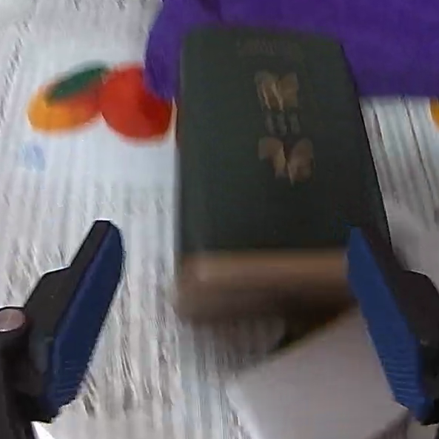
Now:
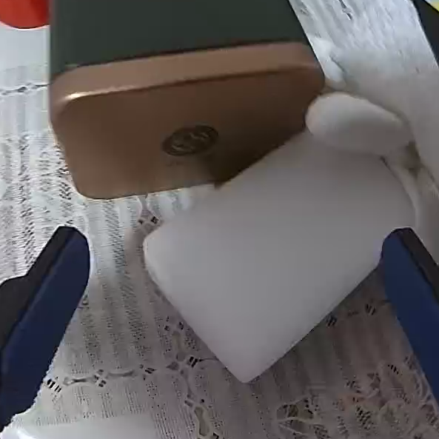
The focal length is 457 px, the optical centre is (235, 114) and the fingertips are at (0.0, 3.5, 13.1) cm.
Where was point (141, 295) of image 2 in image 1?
[214, 404]
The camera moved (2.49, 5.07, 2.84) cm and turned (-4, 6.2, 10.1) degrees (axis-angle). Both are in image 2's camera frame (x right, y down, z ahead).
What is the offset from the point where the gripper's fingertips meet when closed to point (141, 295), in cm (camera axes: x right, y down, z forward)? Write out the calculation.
In image 1: (214, 404)
Lens distortion: too large to triangulate
Depth by eye ≈ 14.1 cm
Right of the camera ≈ -3.1 cm
Down from the camera ≈ 6.0 cm
From the fingertips = (right, down, depth) - fingertips = (-3.1, 6.0, 14.1) - (0.0, 3.5, 13.1) = (-3.1, 2.5, 1.0) cm
Between the fingers? no
